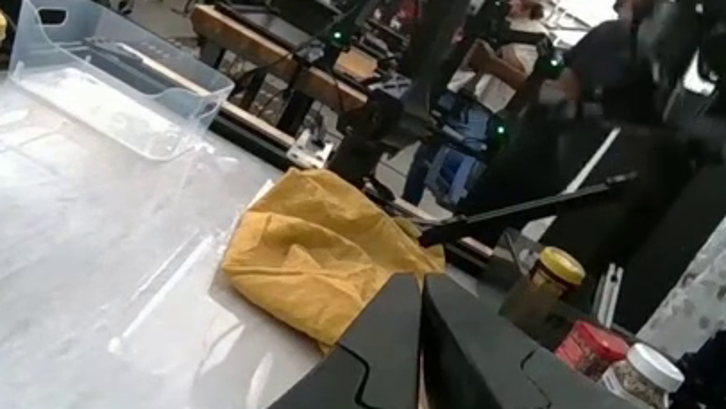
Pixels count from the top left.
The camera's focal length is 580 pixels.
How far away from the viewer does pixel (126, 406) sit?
302 mm
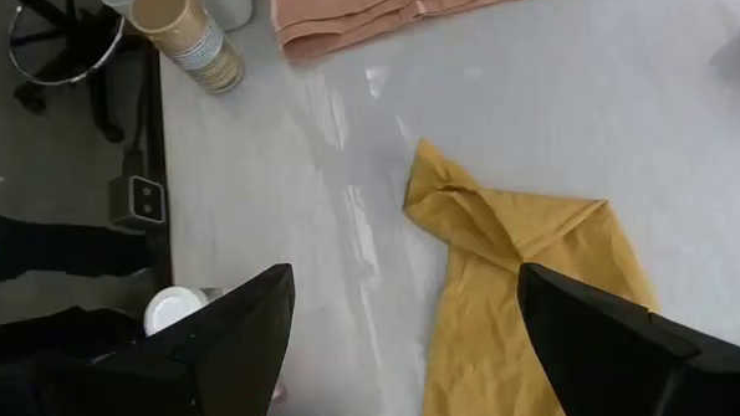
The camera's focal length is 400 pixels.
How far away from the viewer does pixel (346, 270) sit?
388 mm
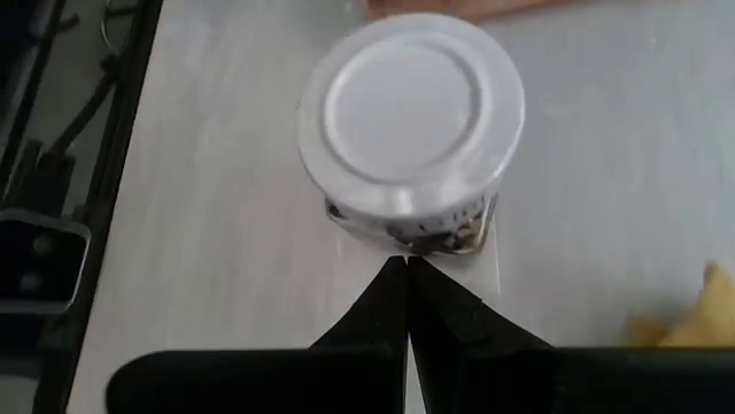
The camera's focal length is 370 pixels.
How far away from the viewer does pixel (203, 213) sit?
205 mm
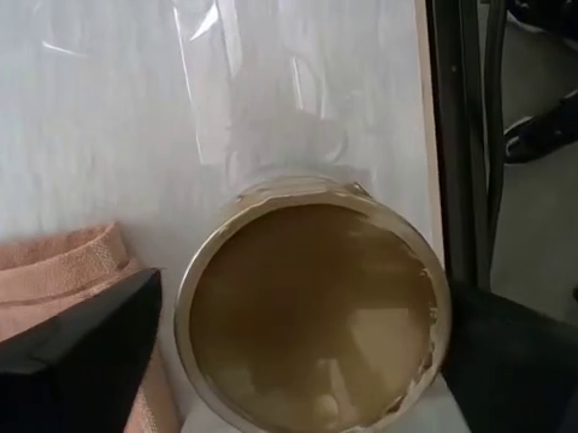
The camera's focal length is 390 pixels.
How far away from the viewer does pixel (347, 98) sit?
185 mm
